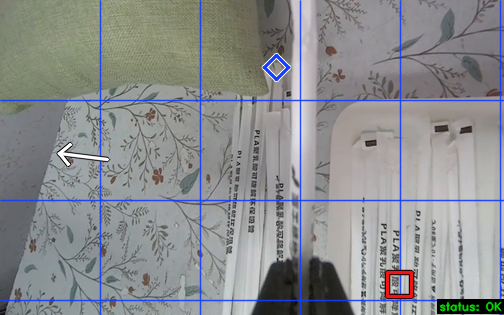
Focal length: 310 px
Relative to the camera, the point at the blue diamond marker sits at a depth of 31.7 cm.
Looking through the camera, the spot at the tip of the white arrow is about 52.5 cm away.
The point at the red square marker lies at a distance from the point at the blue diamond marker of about 21.3 cm.
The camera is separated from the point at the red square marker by 23.8 cm.
